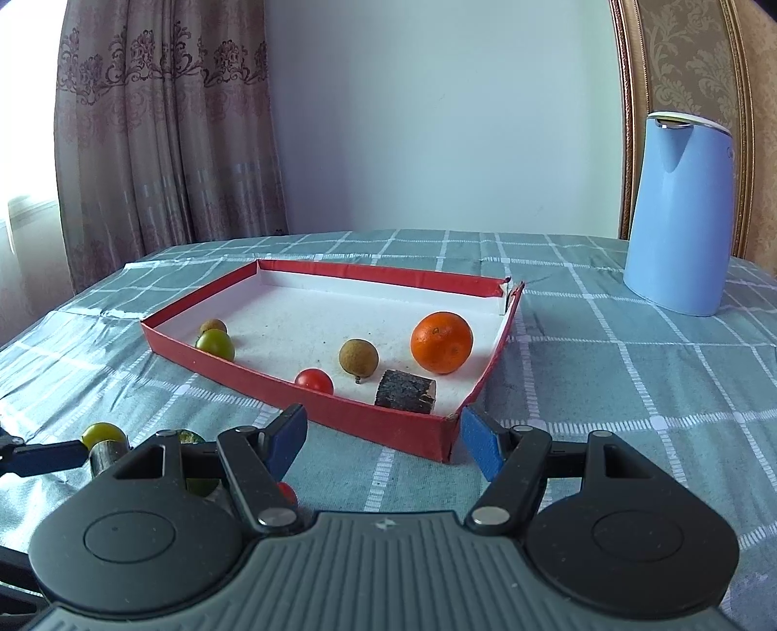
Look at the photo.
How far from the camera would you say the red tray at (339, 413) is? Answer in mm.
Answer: That's 206 mm.
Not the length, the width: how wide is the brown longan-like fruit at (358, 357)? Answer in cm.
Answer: The brown longan-like fruit at (358, 357): about 3.1 cm.
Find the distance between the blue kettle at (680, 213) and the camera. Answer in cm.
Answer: Estimated at 29.0 cm.
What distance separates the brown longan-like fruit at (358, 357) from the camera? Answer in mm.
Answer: 257 mm from the camera.
